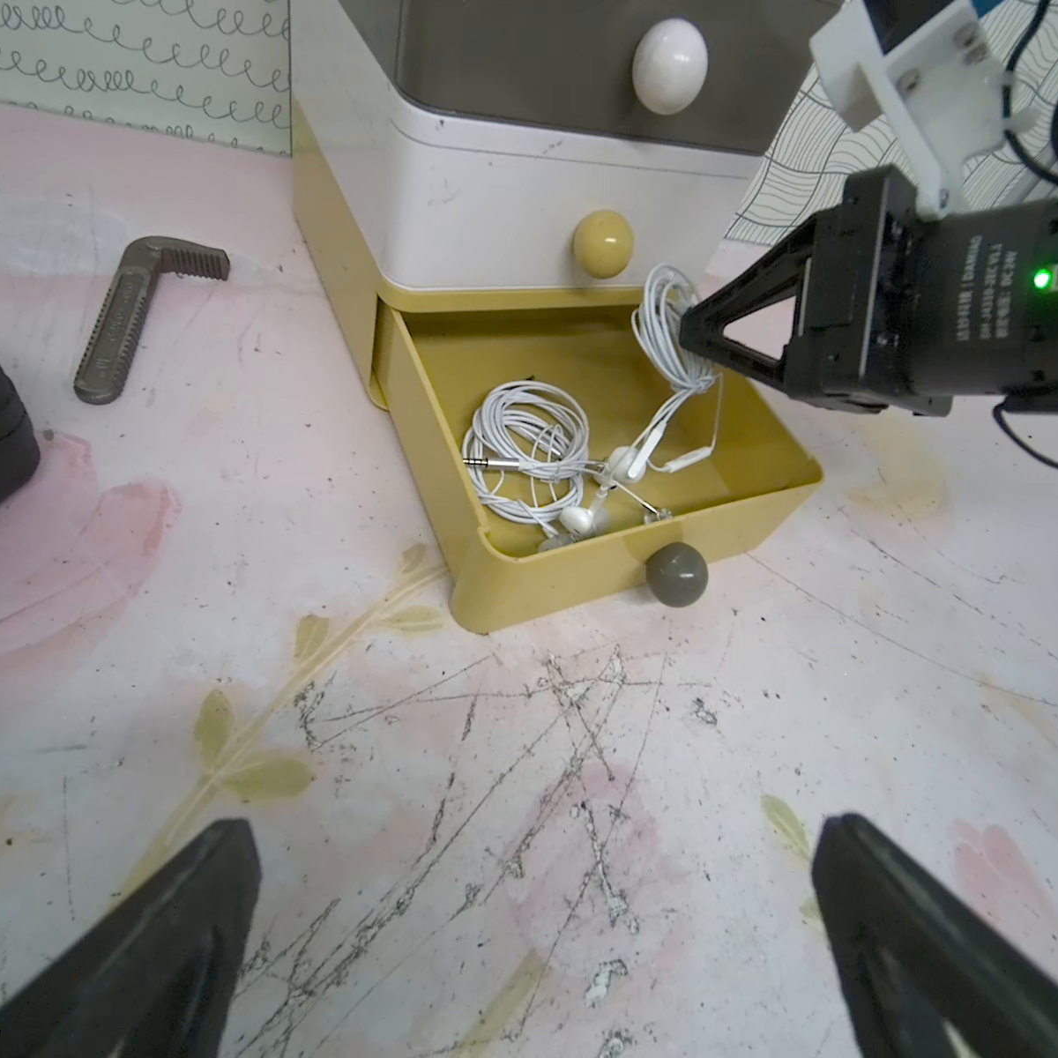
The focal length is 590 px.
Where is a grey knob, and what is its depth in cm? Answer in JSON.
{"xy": [680, 563], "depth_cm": 27.3}
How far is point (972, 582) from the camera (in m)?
0.393
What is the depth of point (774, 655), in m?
0.309
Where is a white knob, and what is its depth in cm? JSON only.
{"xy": [667, 71], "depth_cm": 22.4}
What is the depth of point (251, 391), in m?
0.311
